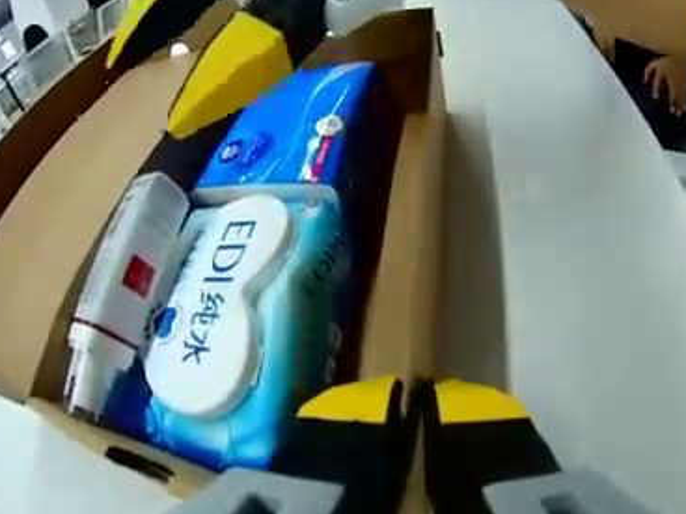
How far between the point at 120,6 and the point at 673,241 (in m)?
3.88

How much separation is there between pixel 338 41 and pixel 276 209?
15.8 centimetres

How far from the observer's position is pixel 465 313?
19.9 centimetres

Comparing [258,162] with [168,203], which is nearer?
[168,203]

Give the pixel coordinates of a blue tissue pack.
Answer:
[295, 140]

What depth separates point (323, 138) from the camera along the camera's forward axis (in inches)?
8.45

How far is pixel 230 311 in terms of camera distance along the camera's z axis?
15.6 cm

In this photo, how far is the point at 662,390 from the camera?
138mm

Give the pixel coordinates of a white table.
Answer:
[563, 315]

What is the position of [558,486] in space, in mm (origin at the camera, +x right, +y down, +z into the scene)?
(35, 42, 52)

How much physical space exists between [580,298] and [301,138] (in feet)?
0.59

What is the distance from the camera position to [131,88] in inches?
11.04

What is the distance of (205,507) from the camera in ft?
0.17

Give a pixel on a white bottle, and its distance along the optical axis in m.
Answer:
[125,289], 0.152 m

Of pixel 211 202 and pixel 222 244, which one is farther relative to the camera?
pixel 211 202

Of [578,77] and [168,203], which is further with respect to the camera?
[578,77]

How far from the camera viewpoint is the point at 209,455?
133 millimetres

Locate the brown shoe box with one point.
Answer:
[6,276]

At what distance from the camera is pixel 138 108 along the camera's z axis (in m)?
0.24

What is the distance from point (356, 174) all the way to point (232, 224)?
0.08 m

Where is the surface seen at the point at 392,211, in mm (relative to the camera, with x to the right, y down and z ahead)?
(31, -28, 243)
